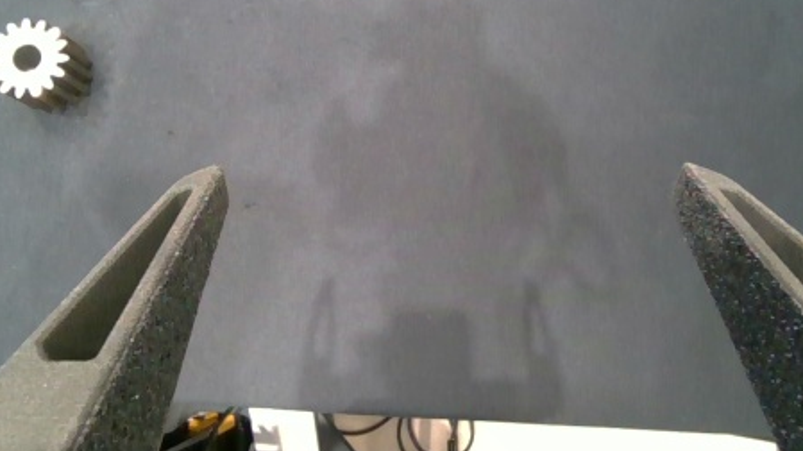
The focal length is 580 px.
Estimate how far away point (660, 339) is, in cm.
29.8
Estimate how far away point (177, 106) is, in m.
0.315
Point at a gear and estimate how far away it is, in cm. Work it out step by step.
Pixel: (38, 65)
Endpoints: (23, 102), (58, 28)
Span in the image = sqrt((58 - 23)^2 + (102 - 28)^2) = 82 px
Physical span ≈ 4.2 cm
Depth = focal length * physical span / span in the image = 580 * 4.2 / 82 = 29.7 cm
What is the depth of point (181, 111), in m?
0.315
